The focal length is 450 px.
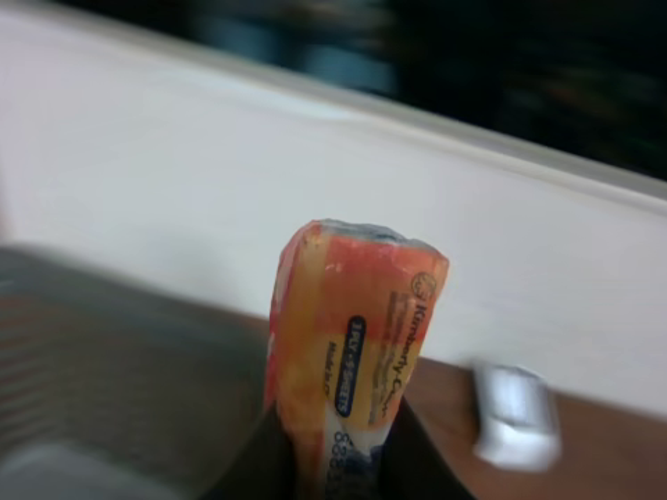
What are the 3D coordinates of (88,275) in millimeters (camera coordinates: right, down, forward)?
(-196, 20, 356)

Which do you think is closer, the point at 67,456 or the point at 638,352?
the point at 67,456

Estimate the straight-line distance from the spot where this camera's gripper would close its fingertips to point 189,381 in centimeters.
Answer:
31.4

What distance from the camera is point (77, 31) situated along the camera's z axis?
48.7 cm

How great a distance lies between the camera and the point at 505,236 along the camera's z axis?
578 mm

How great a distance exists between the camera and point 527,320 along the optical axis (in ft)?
2.147

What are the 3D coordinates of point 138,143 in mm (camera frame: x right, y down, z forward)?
(-237, -129, 543)

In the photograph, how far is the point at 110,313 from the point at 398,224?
0.355m

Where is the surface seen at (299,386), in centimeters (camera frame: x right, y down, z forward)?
(-0.5, 2.1, 7.0)

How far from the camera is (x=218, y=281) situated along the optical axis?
67.0cm

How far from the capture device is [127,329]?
1.187 ft

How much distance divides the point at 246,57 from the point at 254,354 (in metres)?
0.352

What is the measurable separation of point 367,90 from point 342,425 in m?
0.509

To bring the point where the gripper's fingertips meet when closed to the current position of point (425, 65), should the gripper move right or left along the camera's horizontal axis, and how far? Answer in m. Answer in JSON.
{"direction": "right", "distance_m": 0.106}

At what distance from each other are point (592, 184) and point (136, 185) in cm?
56.4

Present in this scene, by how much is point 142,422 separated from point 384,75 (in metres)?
0.450

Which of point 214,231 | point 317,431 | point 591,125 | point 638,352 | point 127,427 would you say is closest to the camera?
point 317,431

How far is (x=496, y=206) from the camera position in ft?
1.822

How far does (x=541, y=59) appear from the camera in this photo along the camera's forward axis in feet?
1.627

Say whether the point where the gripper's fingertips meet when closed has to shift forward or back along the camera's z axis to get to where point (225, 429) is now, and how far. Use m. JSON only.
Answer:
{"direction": "forward", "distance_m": 0.303}

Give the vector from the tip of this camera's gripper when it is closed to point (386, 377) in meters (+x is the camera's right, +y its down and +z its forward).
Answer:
(0.010, -0.015, -0.028)

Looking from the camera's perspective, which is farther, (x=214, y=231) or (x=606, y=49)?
(x=214, y=231)

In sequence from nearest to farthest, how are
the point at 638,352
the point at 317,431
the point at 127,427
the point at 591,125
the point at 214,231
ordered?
the point at 317,431, the point at 127,427, the point at 591,125, the point at 214,231, the point at 638,352

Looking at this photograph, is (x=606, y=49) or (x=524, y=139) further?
(x=524, y=139)

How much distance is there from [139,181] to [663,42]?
619 mm

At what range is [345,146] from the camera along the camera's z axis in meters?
0.528

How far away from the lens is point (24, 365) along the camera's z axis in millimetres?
414
